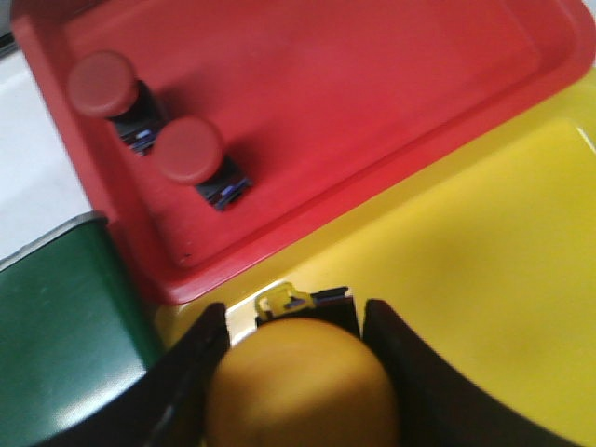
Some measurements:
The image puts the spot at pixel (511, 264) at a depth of 11.7 inches.
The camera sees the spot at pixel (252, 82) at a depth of 13.2 inches.
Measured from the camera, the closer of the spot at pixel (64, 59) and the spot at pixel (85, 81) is the spot at pixel (85, 81).
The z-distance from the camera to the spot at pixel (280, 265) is 11.6 inches.
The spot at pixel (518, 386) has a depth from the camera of 11.2 inches.
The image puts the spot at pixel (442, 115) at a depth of 12.6 inches.
